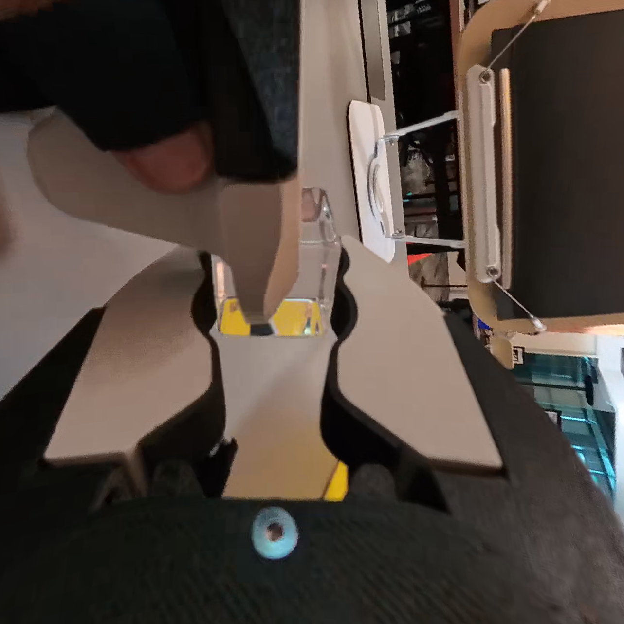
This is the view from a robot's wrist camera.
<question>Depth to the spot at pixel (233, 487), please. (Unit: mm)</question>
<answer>251 millimetres</answer>
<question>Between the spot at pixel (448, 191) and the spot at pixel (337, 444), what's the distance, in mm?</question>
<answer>1894 millimetres</answer>
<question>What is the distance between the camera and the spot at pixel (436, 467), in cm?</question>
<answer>7 centimetres</answer>
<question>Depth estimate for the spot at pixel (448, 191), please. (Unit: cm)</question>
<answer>178 centimetres</answer>
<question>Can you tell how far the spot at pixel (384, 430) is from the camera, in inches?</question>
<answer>3 inches</answer>
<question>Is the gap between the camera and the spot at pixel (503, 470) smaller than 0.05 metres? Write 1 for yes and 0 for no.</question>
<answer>0</answer>
